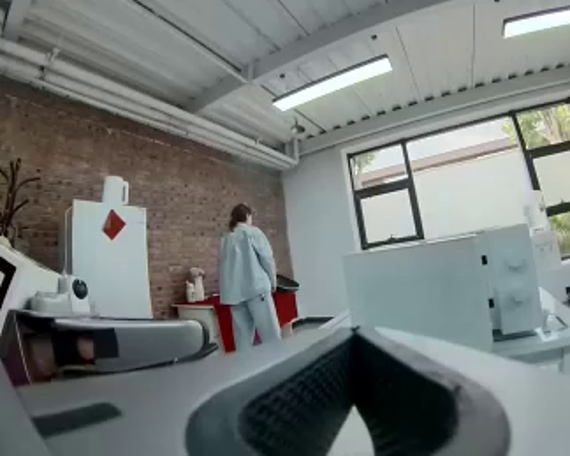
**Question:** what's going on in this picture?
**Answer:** a person in a light blue outfit stands facing away in a room with a brick wall, white cabinets and big windows, seen past the dark gripper jaws up close.

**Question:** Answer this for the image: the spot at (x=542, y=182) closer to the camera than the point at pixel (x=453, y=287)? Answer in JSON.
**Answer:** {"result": false}

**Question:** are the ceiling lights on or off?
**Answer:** the ceiling lights look like they're on.

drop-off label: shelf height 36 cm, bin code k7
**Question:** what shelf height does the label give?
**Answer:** 36 cm

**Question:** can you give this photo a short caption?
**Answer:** a gripper's-eye view of a bright room with someone standing by the brick wall.

